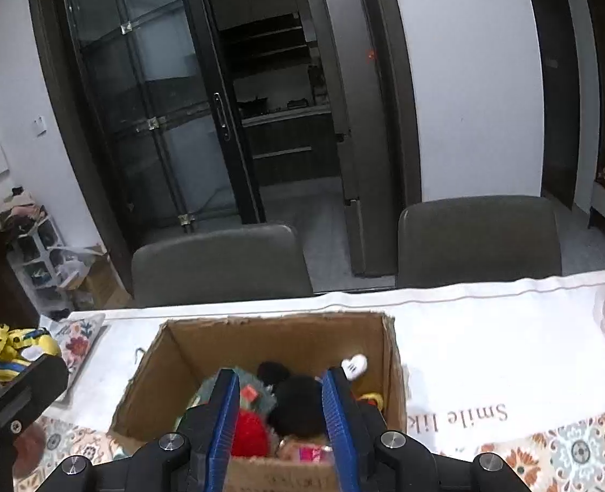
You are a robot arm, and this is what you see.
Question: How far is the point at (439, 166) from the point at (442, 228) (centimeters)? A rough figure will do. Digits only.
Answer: 77

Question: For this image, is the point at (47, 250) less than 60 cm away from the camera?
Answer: no

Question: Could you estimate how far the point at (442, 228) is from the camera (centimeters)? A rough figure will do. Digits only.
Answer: 57

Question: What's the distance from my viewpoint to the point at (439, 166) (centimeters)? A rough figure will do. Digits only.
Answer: 122

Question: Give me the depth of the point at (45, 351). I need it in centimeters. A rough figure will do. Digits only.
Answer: 11

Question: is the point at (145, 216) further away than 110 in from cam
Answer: no

